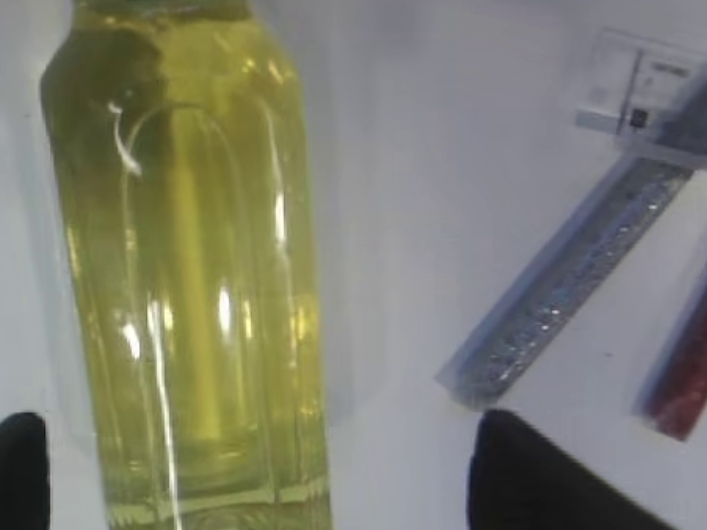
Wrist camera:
How far away along the pointing direction is the bottle located at 187,289 from the gripper fingertips?
a) 2.9 centimetres
b) 6.1 centimetres
b
Which way should I jog the tool to line it up with the bottle located at 187,289, left or right?
a) right
b) left
b
remaining fingertip advance to the silver glue stick located at 576,279?
a) 12.4 centimetres
b) 18.4 centimetres
a
If the jaws kept going straight ahead, would they pass within 4 centimetres of the silver glue stick located at 576,279?
a) No
b) Yes
a
